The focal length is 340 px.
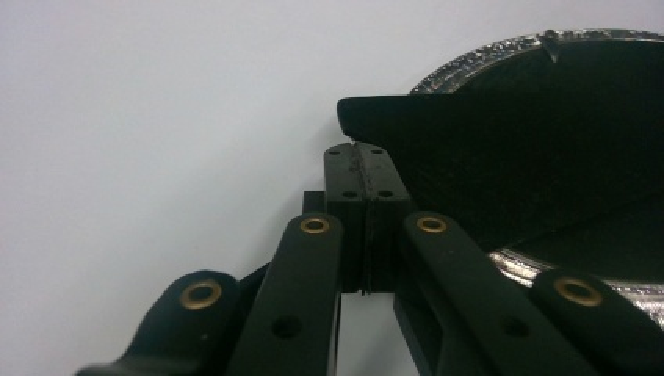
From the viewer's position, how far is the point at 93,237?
116 mm

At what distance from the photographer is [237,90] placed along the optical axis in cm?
14.9

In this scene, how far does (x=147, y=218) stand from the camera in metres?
0.120

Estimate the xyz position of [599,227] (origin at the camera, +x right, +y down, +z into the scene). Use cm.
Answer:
(7.9, 1.2, 10.0)

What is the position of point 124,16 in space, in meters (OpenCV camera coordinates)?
(-0.108, -0.090, 0.176)

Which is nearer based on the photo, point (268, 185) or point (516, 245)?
point (516, 245)

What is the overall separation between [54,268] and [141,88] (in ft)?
0.267

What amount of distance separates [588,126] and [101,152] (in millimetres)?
184

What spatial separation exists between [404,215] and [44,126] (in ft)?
0.500

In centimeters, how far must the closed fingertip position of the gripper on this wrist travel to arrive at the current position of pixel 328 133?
3.3

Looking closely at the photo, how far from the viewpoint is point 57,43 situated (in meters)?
0.166

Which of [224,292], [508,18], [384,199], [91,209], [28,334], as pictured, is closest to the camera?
[224,292]

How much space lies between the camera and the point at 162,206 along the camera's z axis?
0.122m

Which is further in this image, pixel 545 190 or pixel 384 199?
pixel 545 190

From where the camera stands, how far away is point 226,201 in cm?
12.3

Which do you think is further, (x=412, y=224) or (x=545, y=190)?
(x=545, y=190)

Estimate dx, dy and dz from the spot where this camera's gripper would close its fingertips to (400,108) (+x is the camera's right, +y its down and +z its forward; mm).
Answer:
(21, -25, 19)

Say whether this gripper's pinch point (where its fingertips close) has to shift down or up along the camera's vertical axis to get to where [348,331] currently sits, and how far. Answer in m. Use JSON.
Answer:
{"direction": "down", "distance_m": 0.047}

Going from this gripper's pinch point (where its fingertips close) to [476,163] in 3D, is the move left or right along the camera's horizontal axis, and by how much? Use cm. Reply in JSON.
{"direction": "right", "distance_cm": 4.3}

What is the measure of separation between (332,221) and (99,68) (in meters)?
0.148

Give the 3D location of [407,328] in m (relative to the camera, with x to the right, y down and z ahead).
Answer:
(0.017, 0.031, 0.076)

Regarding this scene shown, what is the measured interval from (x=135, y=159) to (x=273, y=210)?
0.197 ft

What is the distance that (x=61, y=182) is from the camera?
127 mm

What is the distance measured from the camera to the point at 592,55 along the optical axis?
0.142 m

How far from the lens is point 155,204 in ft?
0.401

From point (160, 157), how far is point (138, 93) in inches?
1.53

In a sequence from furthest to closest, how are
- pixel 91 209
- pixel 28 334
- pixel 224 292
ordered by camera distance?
1. pixel 91 209
2. pixel 28 334
3. pixel 224 292
